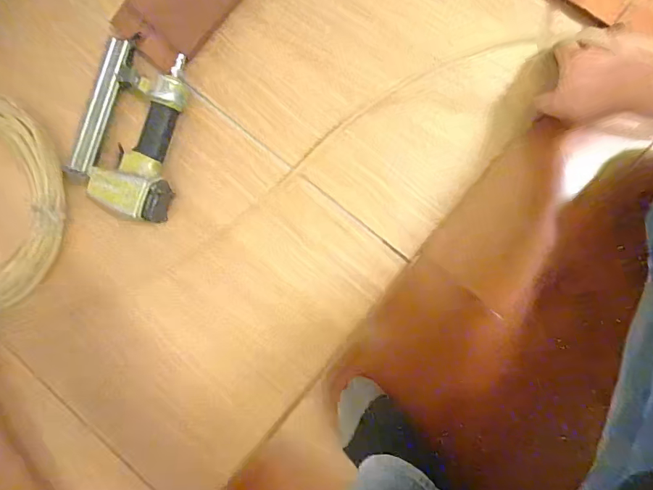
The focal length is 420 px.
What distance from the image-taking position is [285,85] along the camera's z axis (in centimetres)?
60.2

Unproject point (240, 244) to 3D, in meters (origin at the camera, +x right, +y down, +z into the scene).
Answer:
(-0.123, 0.000, 0.607)

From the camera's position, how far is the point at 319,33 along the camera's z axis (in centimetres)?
59.6

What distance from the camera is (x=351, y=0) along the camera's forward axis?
0.589 meters

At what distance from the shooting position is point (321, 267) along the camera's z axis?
1.945 feet

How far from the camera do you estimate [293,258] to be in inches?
23.58

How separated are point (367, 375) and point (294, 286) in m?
0.155

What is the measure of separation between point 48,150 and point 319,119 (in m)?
0.418

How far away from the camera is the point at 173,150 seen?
0.598 meters

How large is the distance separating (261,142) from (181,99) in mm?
127

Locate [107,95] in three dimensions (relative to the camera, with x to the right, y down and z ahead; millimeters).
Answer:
(-317, -216, 604)

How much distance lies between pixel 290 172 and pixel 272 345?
0.242m

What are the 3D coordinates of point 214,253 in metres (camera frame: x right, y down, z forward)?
(-0.162, 0.012, 0.607)

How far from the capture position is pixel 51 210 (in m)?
0.620

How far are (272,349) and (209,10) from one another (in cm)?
49.2

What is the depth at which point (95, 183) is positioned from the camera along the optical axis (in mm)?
576

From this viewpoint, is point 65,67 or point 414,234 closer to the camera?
point 414,234

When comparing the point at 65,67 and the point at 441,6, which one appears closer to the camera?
the point at 441,6

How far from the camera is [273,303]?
0.595 meters

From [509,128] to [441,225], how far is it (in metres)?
0.154
